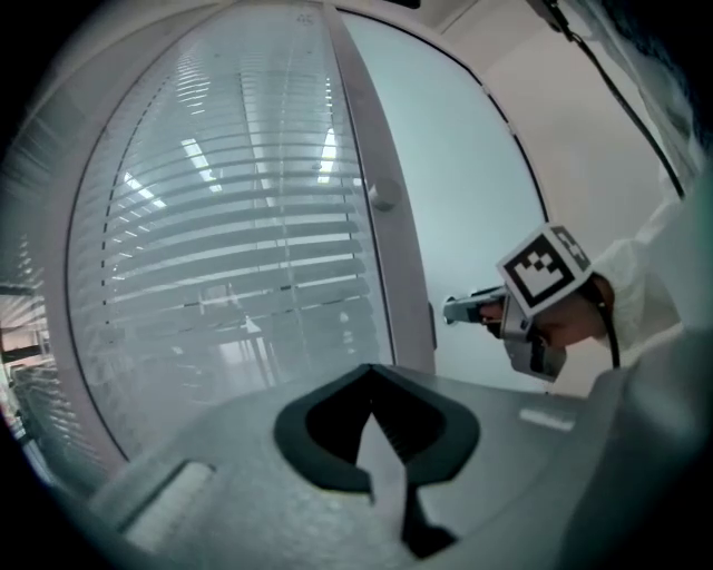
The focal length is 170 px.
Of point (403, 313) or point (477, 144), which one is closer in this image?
point (403, 313)

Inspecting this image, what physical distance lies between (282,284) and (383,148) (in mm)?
175

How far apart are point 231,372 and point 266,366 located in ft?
0.10

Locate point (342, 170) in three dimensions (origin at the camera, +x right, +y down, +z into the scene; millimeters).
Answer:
(-19, -108, 147)

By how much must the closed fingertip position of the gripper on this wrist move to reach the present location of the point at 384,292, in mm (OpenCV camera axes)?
(13, -43, 39)

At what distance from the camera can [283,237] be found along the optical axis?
12.7 centimetres

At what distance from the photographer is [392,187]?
0.14 m

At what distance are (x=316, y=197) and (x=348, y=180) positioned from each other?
3.7 cm

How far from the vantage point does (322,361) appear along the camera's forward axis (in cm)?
13.8

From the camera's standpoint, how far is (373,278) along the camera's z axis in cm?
15.0

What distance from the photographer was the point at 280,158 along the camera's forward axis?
0.416 feet

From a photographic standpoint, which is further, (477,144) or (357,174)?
(477,144)

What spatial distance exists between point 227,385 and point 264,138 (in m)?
0.23

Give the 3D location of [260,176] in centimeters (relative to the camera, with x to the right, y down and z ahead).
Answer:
(-9.0, -9.3, 12.1)

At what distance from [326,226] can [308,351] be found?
0.11 meters

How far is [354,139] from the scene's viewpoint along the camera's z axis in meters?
0.15

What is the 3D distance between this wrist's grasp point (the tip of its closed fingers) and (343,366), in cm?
4.8

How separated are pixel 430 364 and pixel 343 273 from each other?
0.13 meters

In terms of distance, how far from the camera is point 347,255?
145mm

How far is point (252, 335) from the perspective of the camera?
0.377 feet

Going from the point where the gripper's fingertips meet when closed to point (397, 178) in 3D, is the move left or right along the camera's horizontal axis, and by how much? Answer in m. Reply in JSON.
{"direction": "right", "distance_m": 0.030}

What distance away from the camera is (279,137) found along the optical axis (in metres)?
0.13

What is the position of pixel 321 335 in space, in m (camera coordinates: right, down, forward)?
(-0.033, 0.046, 0.133)

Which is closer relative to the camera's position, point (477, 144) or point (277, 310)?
point (277, 310)
